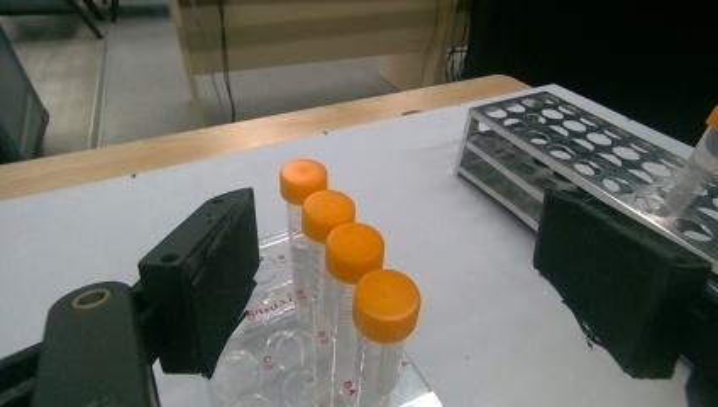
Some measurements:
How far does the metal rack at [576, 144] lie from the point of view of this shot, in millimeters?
286
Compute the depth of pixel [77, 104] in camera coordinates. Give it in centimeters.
188.8
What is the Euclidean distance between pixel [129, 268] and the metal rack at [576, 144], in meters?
0.348
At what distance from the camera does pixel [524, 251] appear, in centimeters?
29.7
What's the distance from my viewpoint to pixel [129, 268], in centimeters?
26.2
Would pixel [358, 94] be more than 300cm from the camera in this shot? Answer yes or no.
no
